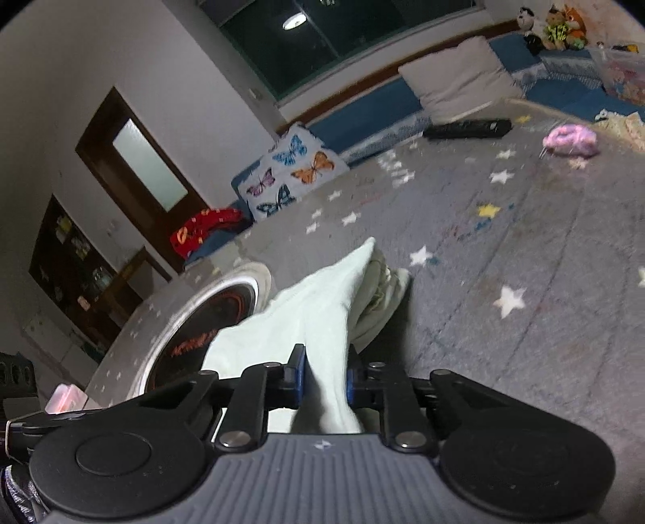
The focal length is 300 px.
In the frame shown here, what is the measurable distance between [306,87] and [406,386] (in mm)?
2638

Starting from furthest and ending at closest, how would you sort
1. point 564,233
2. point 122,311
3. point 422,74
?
point 122,311, point 422,74, point 564,233

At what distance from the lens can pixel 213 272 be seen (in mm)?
583

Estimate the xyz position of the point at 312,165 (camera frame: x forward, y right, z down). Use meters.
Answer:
(1.619, -0.057, -0.647)

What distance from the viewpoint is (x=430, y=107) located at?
1.41 meters

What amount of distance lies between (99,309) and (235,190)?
175.9cm

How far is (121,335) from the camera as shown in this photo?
784 millimetres

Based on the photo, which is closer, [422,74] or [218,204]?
[422,74]

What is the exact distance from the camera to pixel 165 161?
208.6 cm

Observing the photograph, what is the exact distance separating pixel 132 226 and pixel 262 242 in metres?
2.71

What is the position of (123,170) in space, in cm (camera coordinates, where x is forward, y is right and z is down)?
(240.0, -200.2, -110.2)

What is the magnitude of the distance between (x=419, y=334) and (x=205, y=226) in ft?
5.78

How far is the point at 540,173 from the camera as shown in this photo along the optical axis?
21.8 cm

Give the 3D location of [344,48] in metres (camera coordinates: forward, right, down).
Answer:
(1.985, 0.186, -1.962)

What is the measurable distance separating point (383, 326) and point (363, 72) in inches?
98.33

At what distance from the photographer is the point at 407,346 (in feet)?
0.61

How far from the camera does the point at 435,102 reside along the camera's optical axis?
137.2 centimetres

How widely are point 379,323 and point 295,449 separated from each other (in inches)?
5.05

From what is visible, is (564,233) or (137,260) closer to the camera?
(564,233)

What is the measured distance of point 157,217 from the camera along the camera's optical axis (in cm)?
270.5

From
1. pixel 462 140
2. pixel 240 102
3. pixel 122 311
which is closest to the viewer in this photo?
pixel 462 140

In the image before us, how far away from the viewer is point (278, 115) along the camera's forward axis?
7.384 ft

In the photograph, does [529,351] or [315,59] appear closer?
[529,351]
